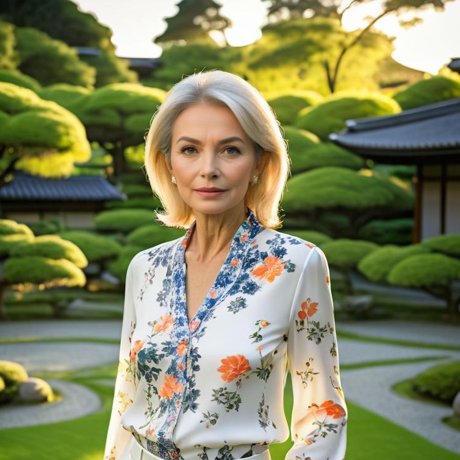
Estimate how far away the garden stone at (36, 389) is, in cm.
667.6
